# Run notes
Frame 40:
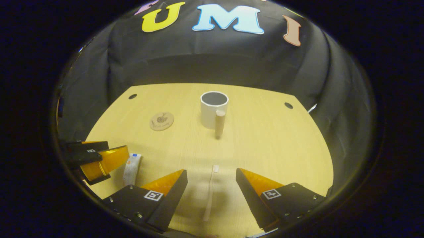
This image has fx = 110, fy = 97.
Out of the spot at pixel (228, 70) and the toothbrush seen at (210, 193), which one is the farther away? the spot at pixel (228, 70)
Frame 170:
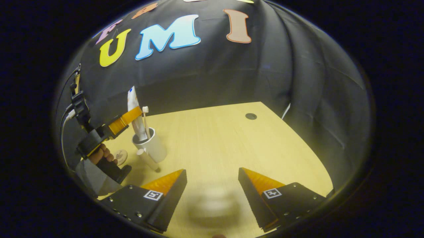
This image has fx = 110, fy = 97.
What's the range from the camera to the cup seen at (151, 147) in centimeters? ~25.3 centimeters
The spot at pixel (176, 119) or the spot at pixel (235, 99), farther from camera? the spot at pixel (235, 99)
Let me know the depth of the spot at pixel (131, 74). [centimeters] ~39.6 centimeters
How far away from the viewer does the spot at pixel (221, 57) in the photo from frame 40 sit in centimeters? ~45.0 centimeters
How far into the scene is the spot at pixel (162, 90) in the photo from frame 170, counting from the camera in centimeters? ~48.1 centimeters
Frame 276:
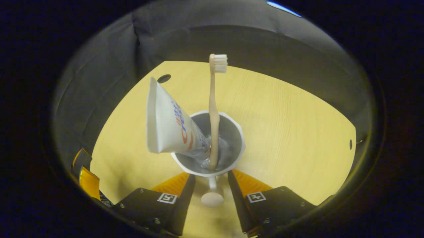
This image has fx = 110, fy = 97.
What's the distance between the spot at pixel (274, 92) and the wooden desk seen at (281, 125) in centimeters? ~13.3 centimeters
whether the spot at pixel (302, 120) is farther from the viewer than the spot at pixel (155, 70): no
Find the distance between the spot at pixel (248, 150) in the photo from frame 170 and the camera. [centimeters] ~32.1 centimeters
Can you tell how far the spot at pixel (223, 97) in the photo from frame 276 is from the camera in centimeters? ~29.2 centimeters
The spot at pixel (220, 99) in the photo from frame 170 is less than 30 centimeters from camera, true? no
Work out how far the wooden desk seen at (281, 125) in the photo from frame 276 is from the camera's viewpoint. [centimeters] ~23.6 centimeters
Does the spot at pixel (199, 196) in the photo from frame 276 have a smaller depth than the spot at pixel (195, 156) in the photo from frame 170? yes
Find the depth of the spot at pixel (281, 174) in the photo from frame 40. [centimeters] ~22.8 centimeters
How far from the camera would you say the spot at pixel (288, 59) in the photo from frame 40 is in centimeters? ~38.9 centimeters
